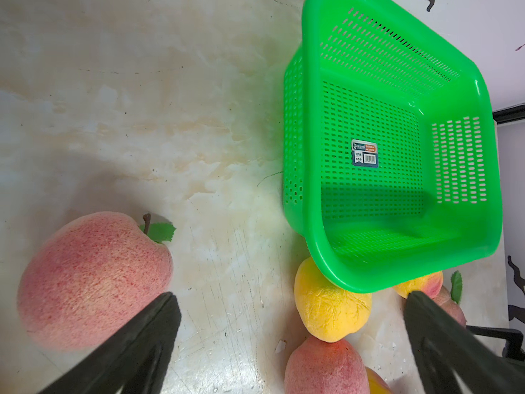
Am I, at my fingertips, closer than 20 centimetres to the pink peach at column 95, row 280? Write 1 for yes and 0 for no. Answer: 1
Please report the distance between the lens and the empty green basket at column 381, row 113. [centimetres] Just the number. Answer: 37.3
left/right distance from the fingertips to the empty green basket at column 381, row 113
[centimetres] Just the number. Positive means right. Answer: +14.4
